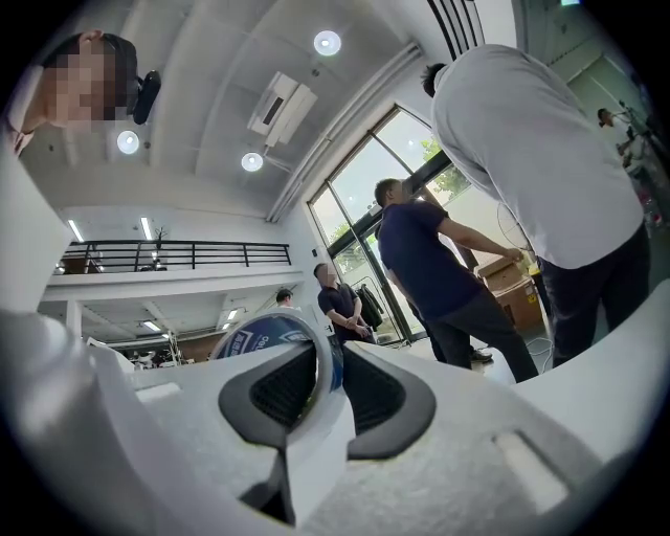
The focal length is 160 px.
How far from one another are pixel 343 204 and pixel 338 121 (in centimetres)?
197.7

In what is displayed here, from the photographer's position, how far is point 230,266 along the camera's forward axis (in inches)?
140.36

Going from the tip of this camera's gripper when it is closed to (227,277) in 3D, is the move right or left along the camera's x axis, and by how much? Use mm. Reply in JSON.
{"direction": "left", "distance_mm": 2327}

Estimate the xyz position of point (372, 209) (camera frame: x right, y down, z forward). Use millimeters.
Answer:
(802, -1144, 3083)

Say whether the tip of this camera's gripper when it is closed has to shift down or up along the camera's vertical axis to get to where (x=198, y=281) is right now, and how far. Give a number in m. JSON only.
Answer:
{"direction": "down", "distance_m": 0.262}

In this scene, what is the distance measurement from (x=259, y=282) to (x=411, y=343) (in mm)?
3582

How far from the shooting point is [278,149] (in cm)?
382.2

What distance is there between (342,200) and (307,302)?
2.880 meters

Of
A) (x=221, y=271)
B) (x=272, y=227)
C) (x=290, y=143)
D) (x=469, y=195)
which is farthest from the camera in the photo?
(x=272, y=227)

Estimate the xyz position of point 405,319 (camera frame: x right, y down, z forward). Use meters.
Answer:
(1.412, 1.046, 2.831)

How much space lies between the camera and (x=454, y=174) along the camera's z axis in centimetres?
210.7

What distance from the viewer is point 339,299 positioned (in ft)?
5.678

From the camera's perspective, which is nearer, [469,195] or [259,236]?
[469,195]

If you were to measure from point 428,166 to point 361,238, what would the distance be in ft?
6.272

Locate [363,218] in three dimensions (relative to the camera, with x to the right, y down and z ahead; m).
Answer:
(0.660, -1.017, 3.267)

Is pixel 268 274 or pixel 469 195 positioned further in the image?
pixel 268 274

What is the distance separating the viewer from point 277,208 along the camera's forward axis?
473.7cm

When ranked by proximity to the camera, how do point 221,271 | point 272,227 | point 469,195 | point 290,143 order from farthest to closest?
point 272,227 → point 290,143 → point 221,271 → point 469,195

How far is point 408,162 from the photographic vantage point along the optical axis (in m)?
2.570

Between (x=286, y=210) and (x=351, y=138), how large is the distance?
2956mm

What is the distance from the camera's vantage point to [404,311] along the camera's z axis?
9.345 ft

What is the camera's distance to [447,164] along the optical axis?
6.877 ft

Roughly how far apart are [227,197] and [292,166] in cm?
224.1

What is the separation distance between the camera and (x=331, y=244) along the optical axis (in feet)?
13.512

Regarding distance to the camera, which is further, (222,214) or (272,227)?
(272,227)

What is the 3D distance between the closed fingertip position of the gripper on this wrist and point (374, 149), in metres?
4.084

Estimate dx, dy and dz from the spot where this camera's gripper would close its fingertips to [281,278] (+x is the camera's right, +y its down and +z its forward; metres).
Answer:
(-1.360, 0.293, 3.966)
